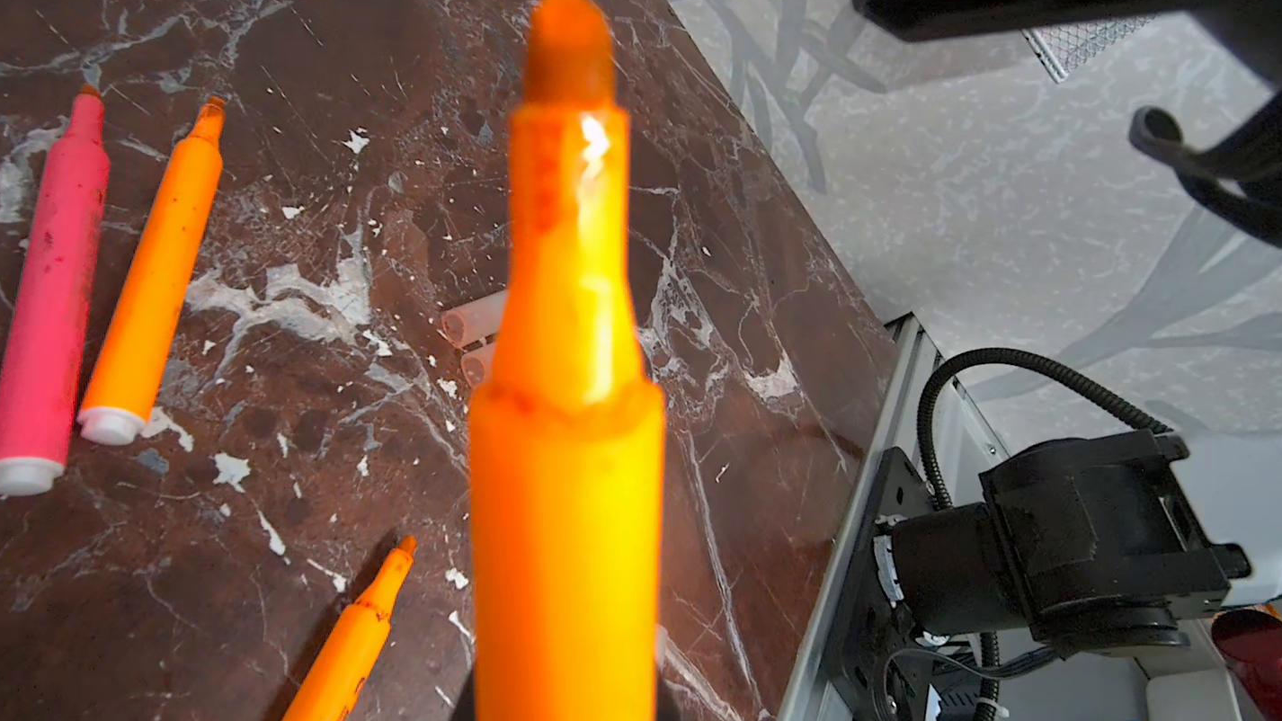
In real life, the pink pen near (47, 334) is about 11.9 centimetres long.
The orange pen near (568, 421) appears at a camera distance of 4.5 centimetres.
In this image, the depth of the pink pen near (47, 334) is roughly 15.9 centimetres.
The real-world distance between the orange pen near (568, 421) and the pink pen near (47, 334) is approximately 17.9 centimetres.
